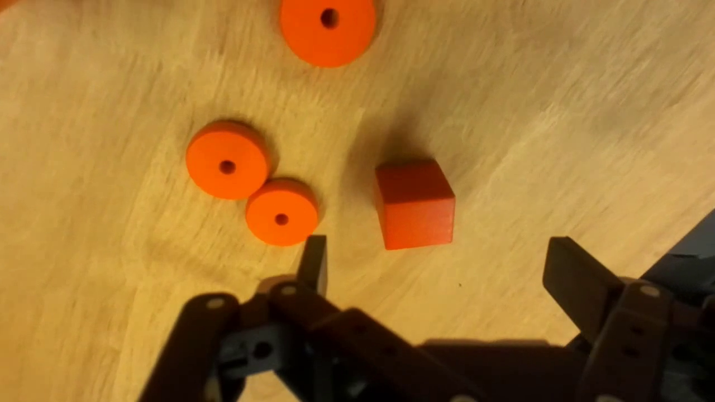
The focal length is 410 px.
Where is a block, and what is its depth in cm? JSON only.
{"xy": [419, 223], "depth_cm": 18.3}
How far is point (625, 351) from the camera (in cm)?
8.5
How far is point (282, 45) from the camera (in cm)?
16.8
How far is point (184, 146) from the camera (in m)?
0.188
